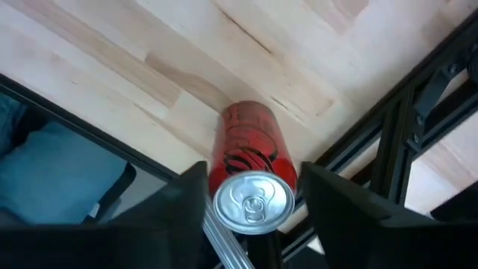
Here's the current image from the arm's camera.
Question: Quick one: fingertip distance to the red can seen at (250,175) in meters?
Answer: 0.04 m

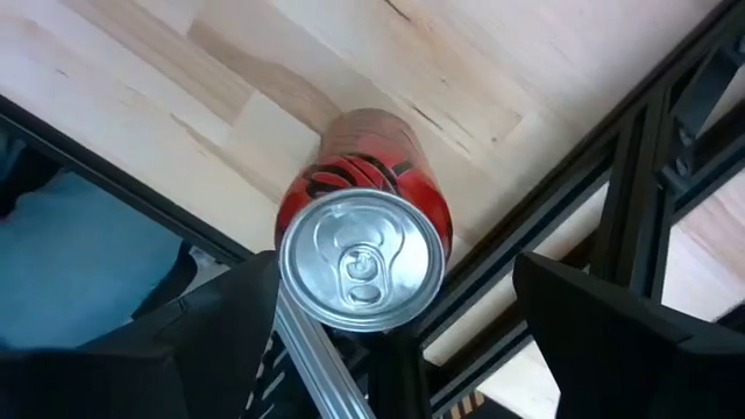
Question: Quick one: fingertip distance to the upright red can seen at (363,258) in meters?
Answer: 0.02 m

